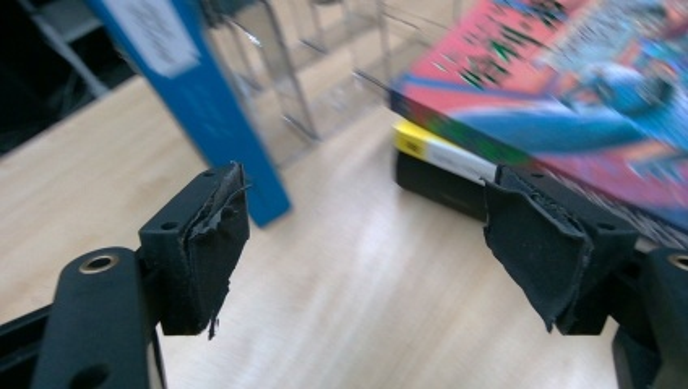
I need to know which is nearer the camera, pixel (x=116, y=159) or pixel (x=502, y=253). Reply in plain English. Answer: It's pixel (x=502, y=253).
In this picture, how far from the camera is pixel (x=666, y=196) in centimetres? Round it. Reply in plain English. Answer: Estimated at 13 centimeters.
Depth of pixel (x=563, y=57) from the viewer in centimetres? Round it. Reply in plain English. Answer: About 19 centimeters.
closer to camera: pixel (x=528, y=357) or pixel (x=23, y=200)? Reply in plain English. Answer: Looks like pixel (x=528, y=357).
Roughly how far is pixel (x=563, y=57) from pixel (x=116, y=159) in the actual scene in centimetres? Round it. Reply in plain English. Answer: roughly 35 centimeters
